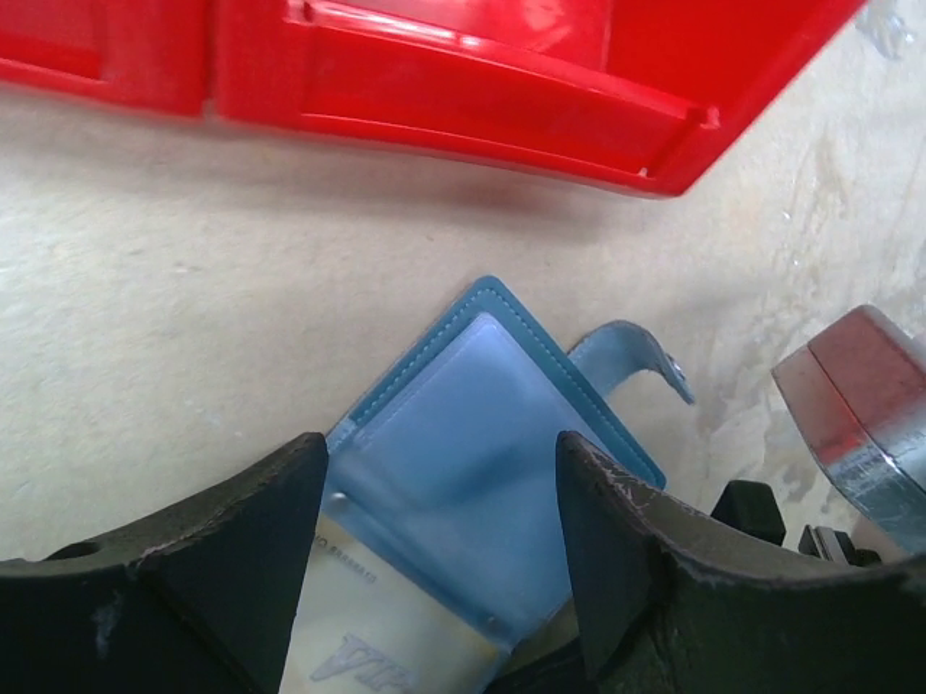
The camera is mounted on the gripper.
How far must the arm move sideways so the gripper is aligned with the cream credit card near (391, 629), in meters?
0.017 meters left
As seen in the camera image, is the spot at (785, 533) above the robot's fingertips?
no
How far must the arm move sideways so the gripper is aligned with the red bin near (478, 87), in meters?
0.010 meters right
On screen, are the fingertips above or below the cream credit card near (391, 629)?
above
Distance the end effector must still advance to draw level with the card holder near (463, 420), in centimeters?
1.6 centimeters
